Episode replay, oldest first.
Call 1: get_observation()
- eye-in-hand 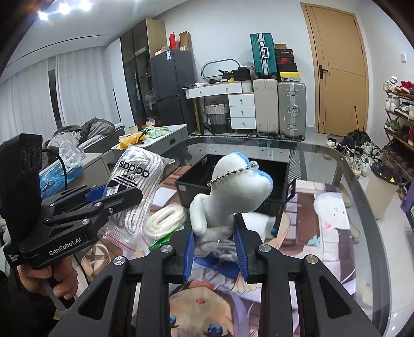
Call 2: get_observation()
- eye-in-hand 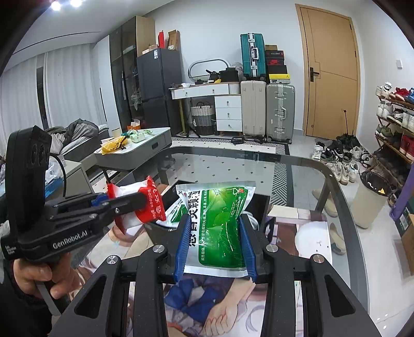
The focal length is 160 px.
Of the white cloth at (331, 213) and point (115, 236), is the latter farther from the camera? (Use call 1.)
no
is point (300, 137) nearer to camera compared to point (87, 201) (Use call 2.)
no
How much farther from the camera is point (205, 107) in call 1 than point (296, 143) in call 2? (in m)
0.37m
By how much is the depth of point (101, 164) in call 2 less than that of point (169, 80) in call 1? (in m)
0.82m
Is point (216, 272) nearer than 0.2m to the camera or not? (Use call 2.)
yes
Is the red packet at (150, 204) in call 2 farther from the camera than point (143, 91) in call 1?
no
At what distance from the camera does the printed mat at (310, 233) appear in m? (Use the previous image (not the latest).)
about 0.22m
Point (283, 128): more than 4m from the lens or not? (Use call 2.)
no
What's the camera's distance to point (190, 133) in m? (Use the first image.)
about 2.44m
